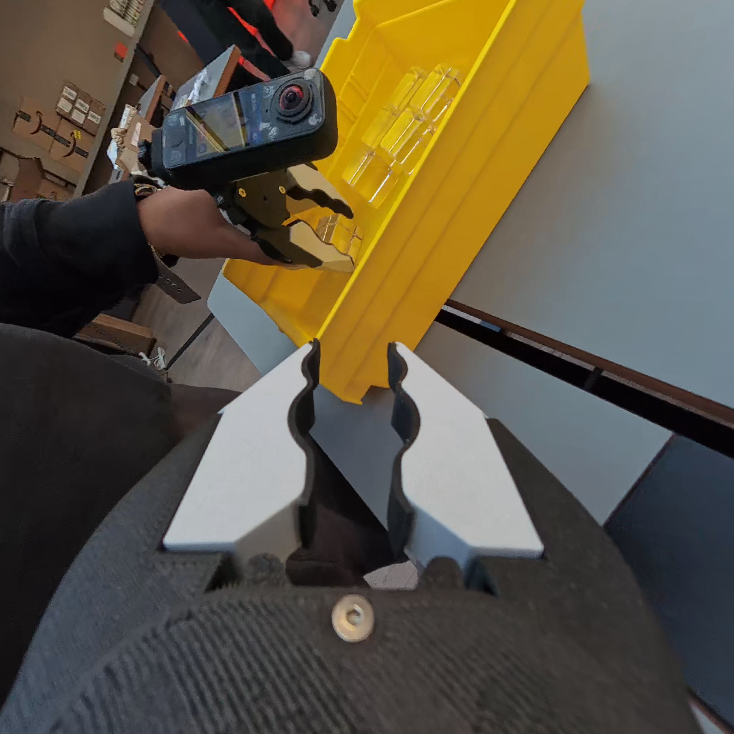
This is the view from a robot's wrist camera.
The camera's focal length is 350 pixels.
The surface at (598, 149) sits 238 mm from the camera.
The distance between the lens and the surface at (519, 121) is 235 mm.
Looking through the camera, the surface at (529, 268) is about 246 mm away.
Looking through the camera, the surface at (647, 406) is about 189 mm away.
